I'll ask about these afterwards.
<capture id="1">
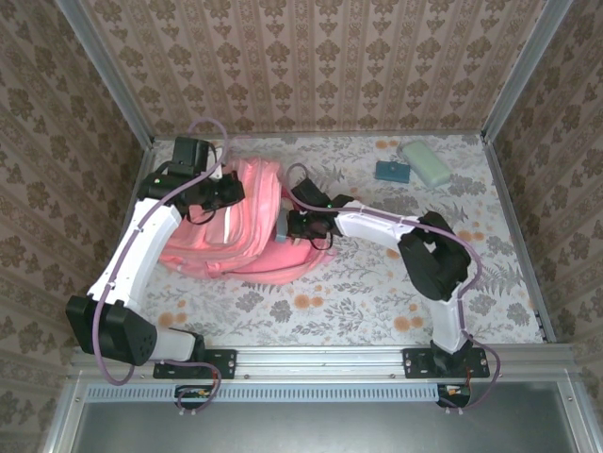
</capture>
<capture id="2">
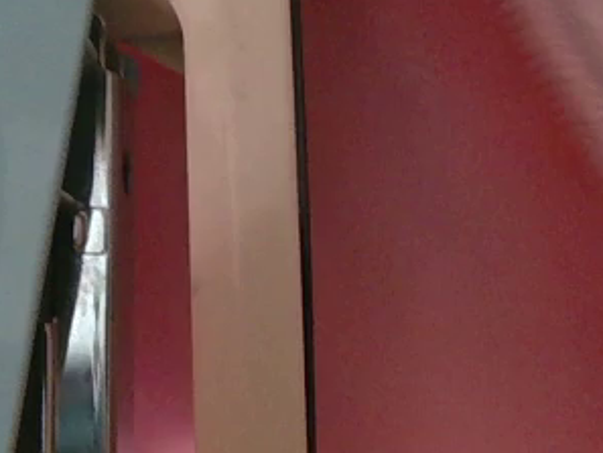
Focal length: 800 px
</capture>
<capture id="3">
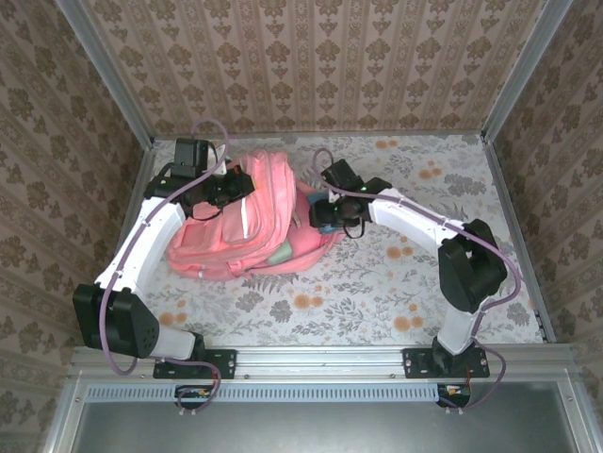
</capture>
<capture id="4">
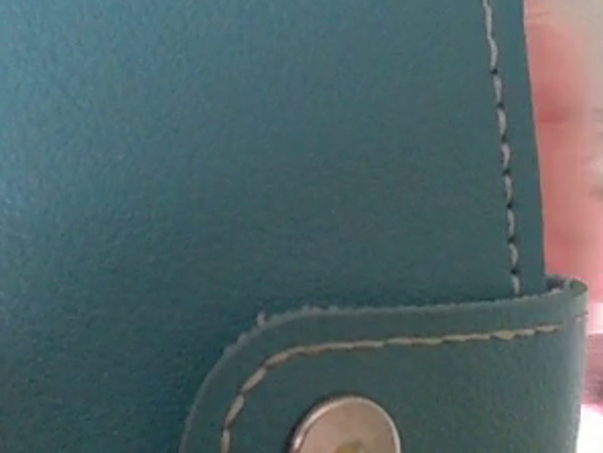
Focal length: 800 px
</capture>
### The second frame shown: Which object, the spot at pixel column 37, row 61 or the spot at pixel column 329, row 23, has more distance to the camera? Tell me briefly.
The spot at pixel column 329, row 23, it's more distant.

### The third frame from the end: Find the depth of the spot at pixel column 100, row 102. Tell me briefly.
Around 90 millimetres.

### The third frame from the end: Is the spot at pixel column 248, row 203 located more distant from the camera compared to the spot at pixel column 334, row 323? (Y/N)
N

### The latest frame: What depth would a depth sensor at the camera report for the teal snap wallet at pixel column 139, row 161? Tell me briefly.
57 millimetres.

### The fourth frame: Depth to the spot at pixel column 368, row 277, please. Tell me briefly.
Maybe 63 millimetres.

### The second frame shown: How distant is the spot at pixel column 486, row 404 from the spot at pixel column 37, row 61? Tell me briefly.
~93 millimetres

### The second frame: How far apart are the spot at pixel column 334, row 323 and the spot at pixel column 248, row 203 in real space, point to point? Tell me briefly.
Best guess: 69 millimetres.

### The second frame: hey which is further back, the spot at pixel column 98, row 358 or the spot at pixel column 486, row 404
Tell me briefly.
The spot at pixel column 486, row 404 is more distant.

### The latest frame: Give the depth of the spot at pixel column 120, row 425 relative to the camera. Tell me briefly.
I'd say 58 millimetres.

